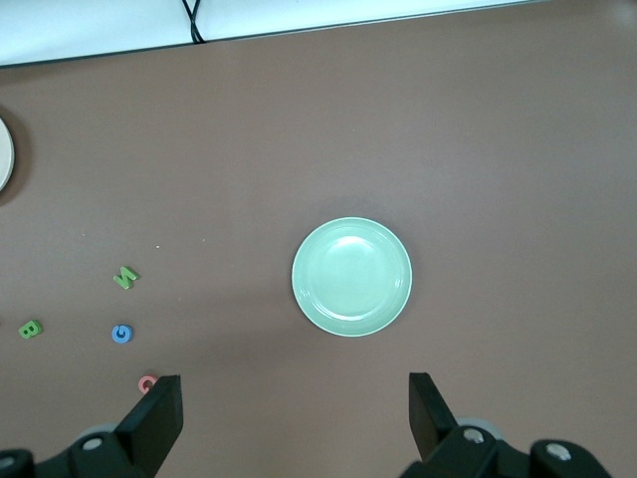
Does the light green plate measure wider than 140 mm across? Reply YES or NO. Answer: YES
